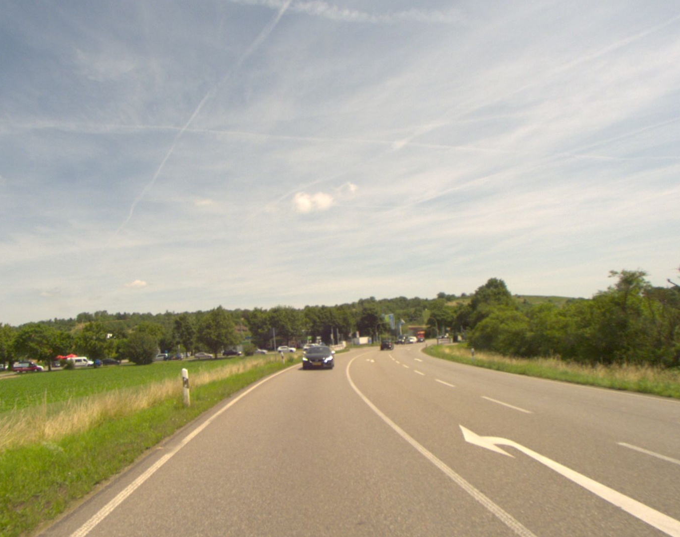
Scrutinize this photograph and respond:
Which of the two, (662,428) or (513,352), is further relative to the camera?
(513,352)

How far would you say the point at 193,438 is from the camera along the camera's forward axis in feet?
25.1

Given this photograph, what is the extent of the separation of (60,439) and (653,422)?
1118 cm

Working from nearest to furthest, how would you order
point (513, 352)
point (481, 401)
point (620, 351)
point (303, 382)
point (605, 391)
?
point (481, 401), point (605, 391), point (303, 382), point (620, 351), point (513, 352)

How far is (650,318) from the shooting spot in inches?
1063

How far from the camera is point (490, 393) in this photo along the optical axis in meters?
14.0

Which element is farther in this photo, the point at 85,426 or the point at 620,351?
the point at 620,351

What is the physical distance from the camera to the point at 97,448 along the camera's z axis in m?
6.21

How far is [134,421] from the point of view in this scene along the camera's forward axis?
30.8 feet

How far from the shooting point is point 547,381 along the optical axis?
1829cm

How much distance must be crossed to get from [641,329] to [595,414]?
1764cm

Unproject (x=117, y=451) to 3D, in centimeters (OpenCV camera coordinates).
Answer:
(-347, 281, 632)

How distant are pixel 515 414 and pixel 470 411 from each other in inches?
39.3

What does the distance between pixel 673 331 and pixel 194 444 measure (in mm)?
25577

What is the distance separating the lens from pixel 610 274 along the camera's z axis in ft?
96.3

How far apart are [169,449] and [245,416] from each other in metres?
3.33

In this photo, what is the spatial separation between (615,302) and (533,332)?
1409 cm

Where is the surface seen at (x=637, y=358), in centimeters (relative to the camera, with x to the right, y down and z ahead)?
(1521, 485, 2507)

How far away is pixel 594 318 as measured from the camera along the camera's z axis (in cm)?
3041

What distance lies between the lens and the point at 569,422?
29.7 ft

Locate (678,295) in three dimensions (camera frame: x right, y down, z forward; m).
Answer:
(16.85, 1.63, 25.28)

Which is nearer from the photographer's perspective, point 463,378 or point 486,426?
point 486,426

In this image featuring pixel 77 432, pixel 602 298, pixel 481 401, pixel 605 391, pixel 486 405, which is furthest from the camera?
pixel 602 298
